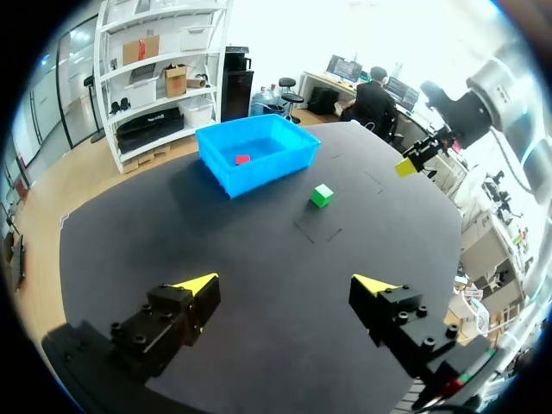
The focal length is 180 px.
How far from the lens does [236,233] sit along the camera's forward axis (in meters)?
0.281

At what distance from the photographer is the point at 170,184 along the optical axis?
1.040ft

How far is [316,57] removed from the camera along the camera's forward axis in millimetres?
2004

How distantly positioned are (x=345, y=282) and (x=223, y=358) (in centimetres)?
21.0

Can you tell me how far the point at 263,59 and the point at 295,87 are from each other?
2.443 feet

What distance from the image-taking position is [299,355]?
180mm

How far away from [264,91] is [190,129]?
1023 millimetres

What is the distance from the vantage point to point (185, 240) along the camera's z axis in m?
0.253

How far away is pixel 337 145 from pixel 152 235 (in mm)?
556

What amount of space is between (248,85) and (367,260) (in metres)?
2.053

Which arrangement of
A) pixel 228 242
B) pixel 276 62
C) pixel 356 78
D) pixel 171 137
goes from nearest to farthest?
pixel 228 242 < pixel 171 137 < pixel 276 62 < pixel 356 78

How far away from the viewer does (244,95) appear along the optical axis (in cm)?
170.4

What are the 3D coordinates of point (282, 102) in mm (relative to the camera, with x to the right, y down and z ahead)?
(-24, -1443, 2100)

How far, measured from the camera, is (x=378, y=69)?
1.150m

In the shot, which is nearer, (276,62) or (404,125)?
(404,125)

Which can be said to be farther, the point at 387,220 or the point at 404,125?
the point at 404,125

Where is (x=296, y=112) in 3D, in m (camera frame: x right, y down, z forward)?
(0.188, -1.543, 2.547)

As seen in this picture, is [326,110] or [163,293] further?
[326,110]

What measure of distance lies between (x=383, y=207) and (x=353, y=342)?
314 mm

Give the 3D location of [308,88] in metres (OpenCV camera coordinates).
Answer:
(0.384, -1.959, 2.405)

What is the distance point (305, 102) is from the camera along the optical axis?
102.60 inches

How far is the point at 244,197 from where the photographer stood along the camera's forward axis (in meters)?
0.330

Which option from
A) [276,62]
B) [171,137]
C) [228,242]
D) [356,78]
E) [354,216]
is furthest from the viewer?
[356,78]
